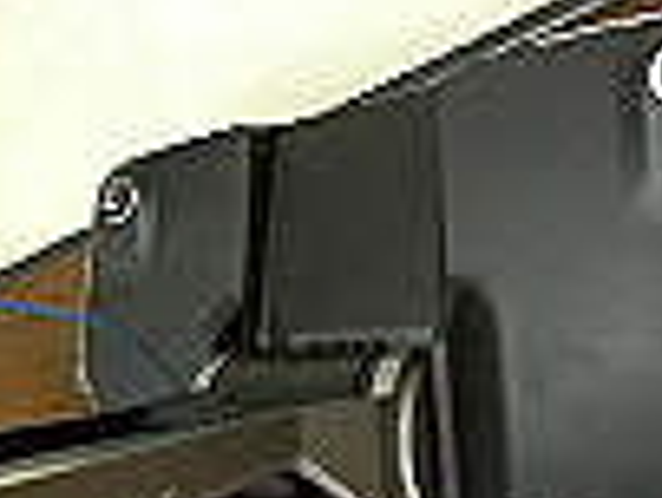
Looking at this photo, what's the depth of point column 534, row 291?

Around 447 millimeters

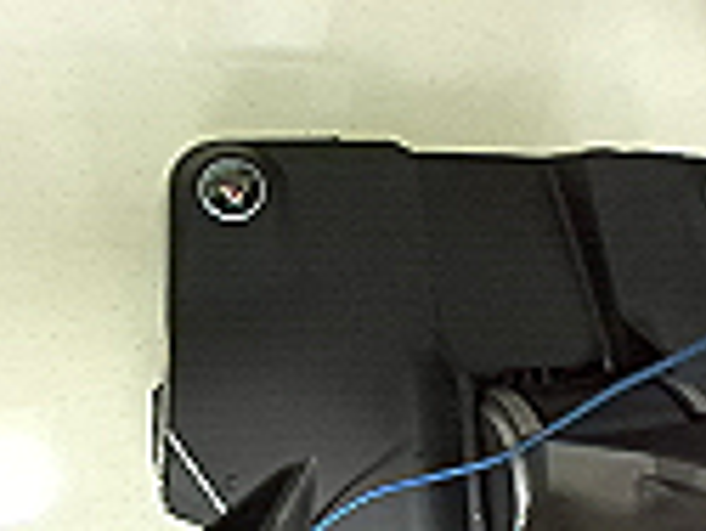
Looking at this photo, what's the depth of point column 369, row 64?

Around 826 millimeters

